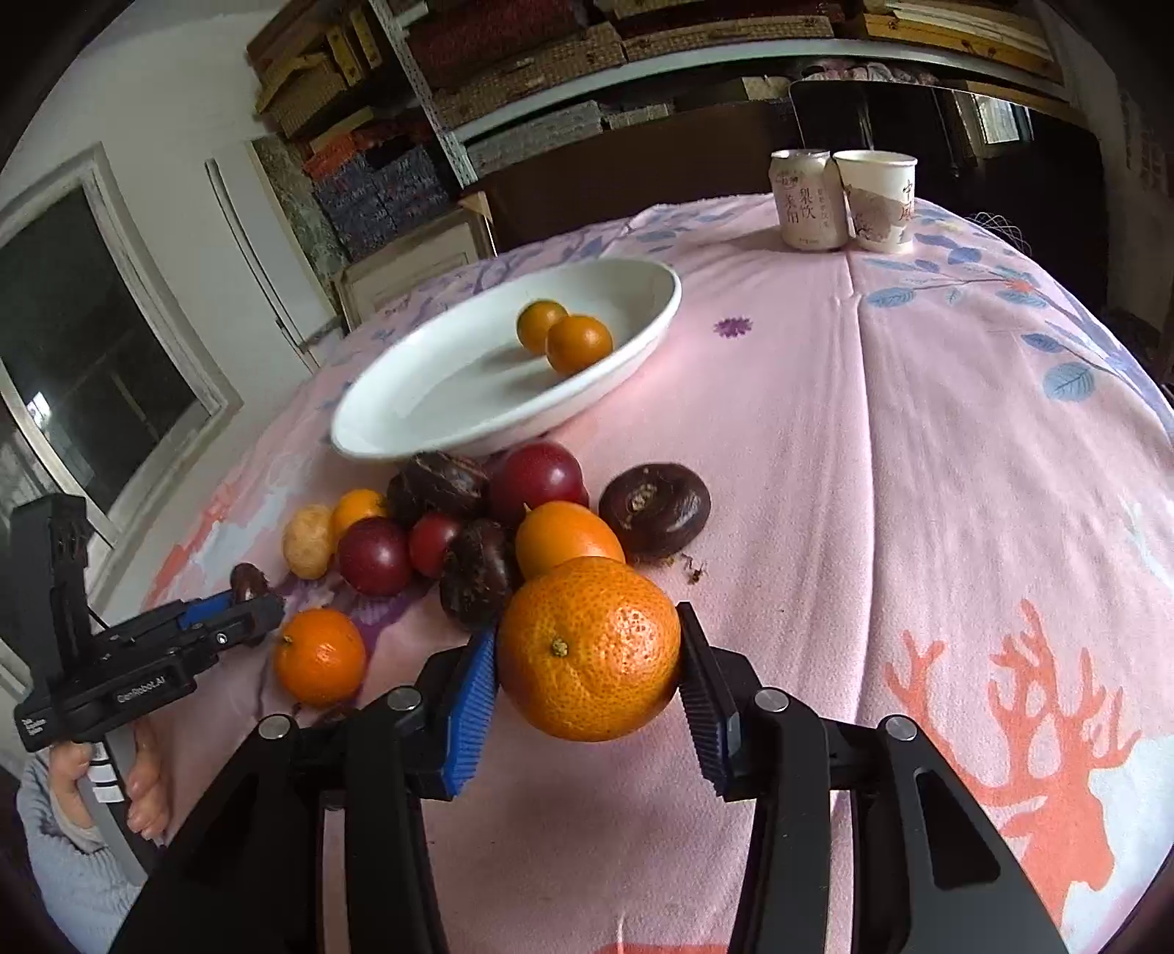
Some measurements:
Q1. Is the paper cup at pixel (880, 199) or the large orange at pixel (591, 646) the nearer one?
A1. the large orange

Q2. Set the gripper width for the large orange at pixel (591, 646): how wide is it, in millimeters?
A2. about 41 millimeters

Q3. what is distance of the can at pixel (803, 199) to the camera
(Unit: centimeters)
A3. about 27.8 centimeters

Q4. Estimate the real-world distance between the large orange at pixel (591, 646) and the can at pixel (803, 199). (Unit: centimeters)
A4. about 37.7 centimeters

